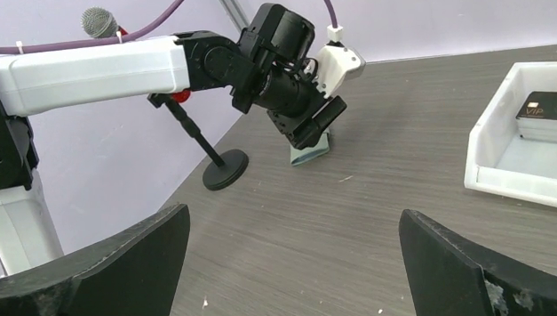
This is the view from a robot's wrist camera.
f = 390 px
In this image, the depth of the point at x=144, y=271 is roughly 0.111 m.
In this photo, of the point at x=140, y=80 and the point at x=154, y=33, the more distant one is the point at x=154, y=33.
From where the picture was taken, the point at x=186, y=49 is about 0.418 m away.
Of the point at x=121, y=110 and the point at x=236, y=312, the one in front from the camera's view is the point at x=236, y=312.
The depth of the point at x=458, y=269 is 0.092 m.
A string stretched from the point at x=458, y=269 to the point at x=121, y=110 would measure 0.869 m.
